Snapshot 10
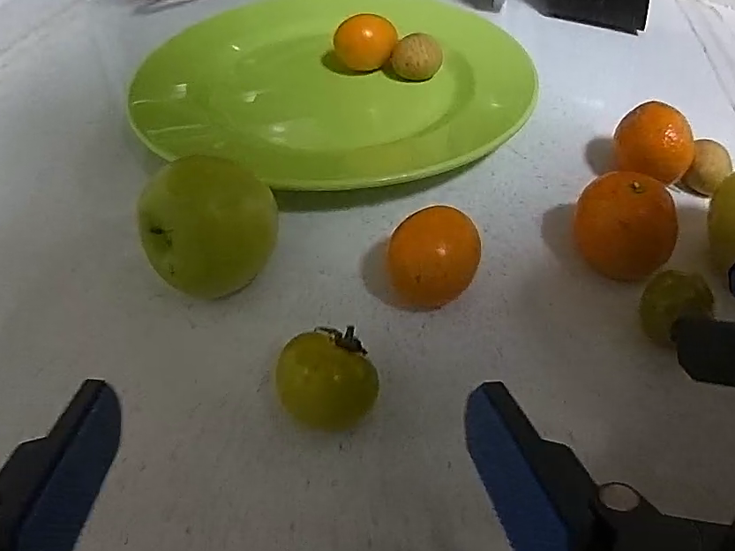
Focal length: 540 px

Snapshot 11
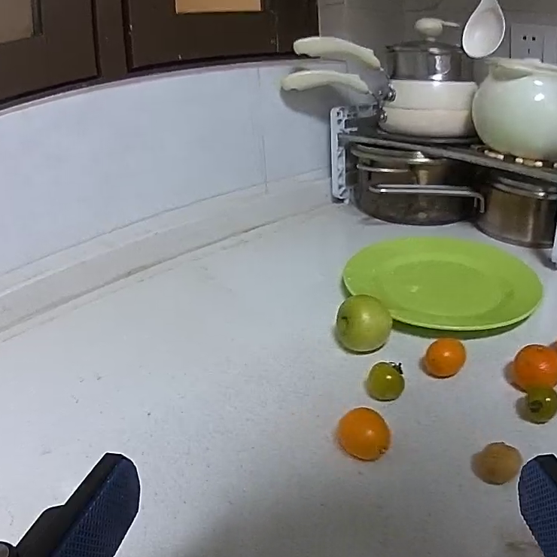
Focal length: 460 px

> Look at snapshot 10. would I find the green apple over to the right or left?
Left
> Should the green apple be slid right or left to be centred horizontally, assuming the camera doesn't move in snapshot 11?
Left
